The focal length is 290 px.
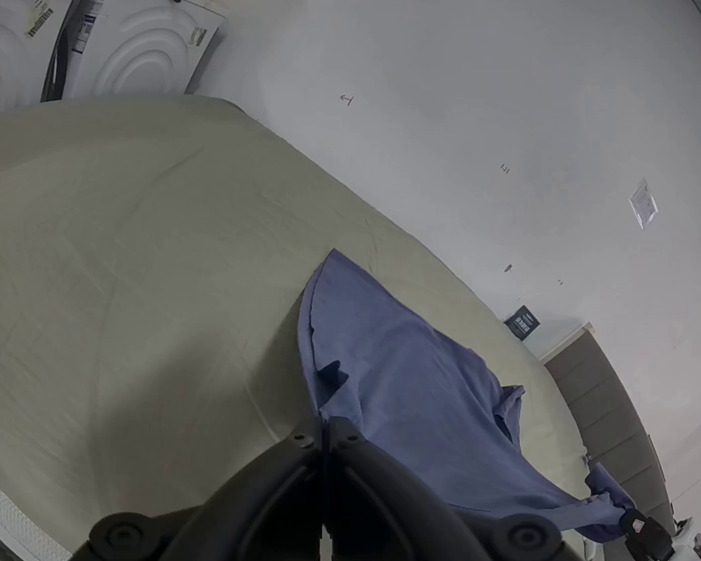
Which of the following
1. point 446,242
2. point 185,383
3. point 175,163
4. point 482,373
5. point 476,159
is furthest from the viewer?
point 446,242

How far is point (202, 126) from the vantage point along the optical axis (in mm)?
606

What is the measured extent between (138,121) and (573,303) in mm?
1830

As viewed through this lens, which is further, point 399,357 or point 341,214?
point 341,214

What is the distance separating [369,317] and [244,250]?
0.732ft

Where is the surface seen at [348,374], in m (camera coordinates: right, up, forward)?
(-0.001, -0.117, 0.343)

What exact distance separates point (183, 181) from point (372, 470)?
49.6 centimetres

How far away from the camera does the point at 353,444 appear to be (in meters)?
0.08

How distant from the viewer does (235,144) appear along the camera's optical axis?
64.4 centimetres

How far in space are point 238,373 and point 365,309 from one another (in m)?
0.25

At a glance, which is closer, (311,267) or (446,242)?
(311,267)

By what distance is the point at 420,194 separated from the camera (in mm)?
1096

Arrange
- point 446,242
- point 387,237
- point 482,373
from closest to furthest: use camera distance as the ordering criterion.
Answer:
point 482,373
point 387,237
point 446,242

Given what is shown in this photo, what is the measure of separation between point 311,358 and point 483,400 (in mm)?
385

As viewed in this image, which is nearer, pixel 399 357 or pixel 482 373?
pixel 399 357

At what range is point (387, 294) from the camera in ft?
1.82

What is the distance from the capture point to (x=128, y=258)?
256mm

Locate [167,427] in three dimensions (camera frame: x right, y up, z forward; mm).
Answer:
(-148, -120, 180)

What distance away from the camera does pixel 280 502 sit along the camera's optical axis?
0.194 feet

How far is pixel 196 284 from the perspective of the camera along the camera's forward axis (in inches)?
11.79

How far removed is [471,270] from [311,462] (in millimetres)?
1265

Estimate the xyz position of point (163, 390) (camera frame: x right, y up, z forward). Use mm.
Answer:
(-161, -94, 199)

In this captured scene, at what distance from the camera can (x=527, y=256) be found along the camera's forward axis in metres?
1.14
